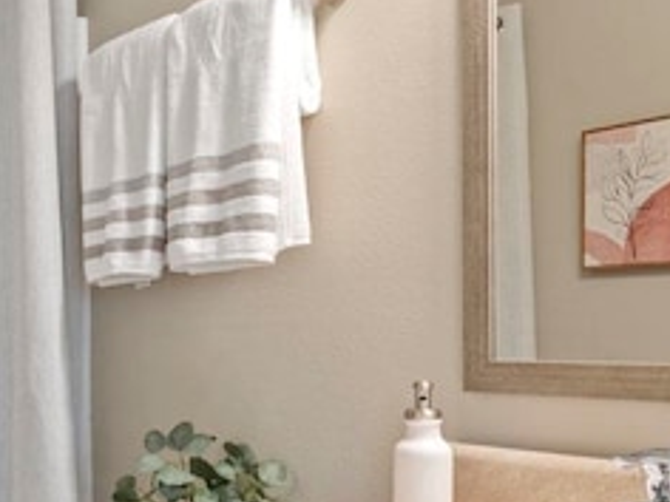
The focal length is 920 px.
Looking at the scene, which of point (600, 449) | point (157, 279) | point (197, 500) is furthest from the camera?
point (157, 279)

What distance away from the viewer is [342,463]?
1.38 metres

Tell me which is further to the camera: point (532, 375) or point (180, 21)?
point (180, 21)

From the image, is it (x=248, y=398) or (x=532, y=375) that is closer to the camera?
(x=532, y=375)

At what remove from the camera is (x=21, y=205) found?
1.69 metres

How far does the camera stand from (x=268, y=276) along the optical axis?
1510mm

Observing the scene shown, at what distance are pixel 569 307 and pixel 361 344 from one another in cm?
32

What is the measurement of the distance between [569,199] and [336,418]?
46cm

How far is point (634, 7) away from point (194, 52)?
65cm

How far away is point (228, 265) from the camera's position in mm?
1415

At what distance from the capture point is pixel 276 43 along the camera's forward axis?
138 centimetres

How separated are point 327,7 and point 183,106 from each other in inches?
10.6

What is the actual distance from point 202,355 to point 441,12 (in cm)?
69

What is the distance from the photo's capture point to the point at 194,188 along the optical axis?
1.44 metres

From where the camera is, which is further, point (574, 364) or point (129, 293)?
point (129, 293)

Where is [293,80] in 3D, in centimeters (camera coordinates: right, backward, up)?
(-7, -140, 25)

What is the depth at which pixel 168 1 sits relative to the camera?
5.68 feet

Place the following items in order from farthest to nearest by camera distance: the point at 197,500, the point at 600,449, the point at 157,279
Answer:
the point at 157,279
the point at 197,500
the point at 600,449

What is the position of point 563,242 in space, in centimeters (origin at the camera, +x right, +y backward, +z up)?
(26, -118, 1)

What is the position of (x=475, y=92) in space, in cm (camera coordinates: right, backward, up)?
(17, -124, 20)

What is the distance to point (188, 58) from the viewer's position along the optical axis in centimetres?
150

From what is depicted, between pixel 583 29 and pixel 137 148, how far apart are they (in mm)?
738

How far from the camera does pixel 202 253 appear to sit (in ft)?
4.69
